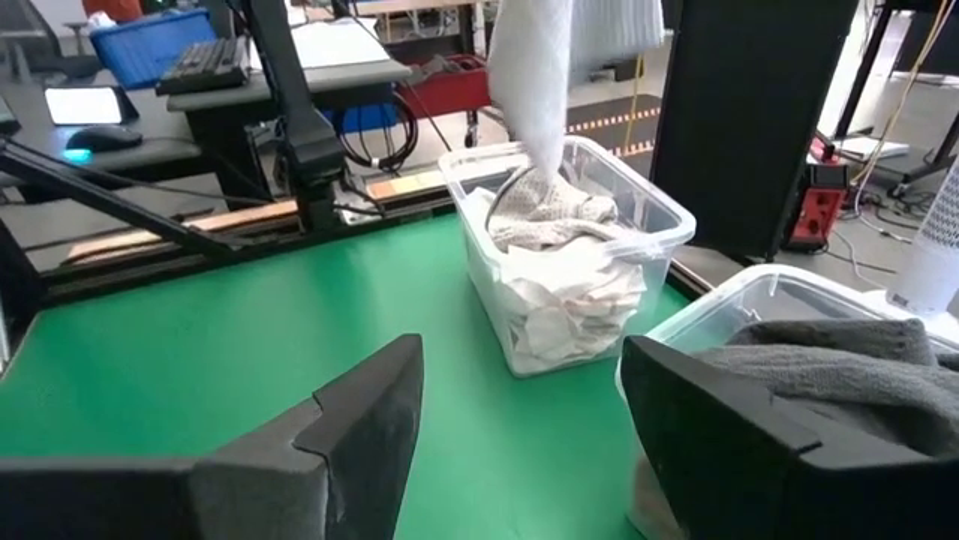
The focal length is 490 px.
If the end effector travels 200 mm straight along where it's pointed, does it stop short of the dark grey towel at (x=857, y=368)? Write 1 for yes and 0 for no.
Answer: 0
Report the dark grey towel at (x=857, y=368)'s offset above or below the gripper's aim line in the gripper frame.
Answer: down 77 mm
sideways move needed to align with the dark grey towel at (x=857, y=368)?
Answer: right 180 mm
